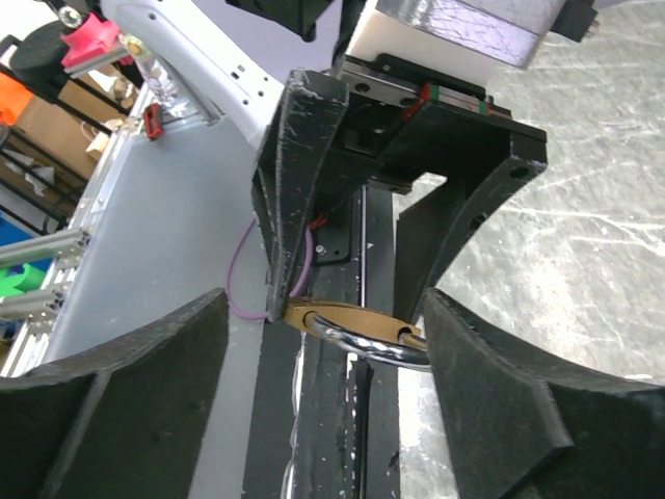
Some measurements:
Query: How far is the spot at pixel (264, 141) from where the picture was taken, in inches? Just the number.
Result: 7.5
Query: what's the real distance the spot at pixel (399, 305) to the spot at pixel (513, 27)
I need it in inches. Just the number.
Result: 5.9
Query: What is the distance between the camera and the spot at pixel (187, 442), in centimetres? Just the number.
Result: 11.1
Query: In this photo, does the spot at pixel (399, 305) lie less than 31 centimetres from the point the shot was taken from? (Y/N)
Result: Y
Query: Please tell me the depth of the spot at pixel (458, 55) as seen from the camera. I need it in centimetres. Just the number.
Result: 15.2
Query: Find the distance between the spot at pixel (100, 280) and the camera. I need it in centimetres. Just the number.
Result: 65.2
